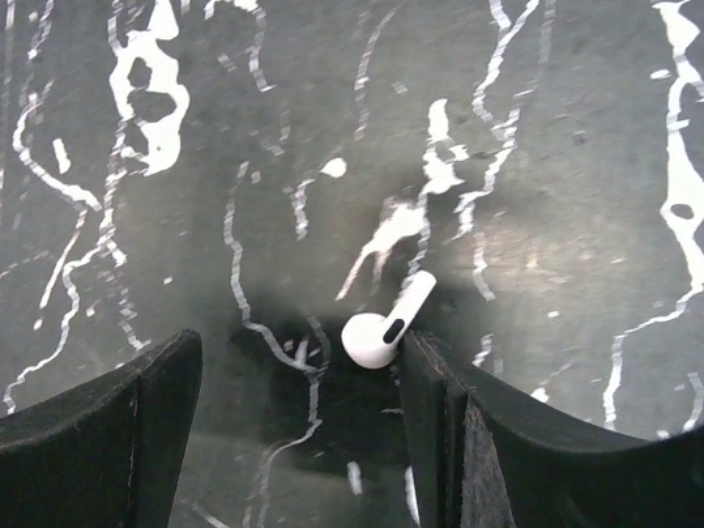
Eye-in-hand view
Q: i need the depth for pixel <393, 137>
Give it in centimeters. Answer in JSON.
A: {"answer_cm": 15.3}
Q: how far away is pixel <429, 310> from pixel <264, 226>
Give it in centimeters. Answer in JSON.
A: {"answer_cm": 5.6}
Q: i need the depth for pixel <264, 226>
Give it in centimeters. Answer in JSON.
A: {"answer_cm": 15.8}
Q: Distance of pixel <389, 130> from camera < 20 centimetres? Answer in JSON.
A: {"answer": true}
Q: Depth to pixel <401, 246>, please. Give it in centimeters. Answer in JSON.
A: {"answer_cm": 15.4}
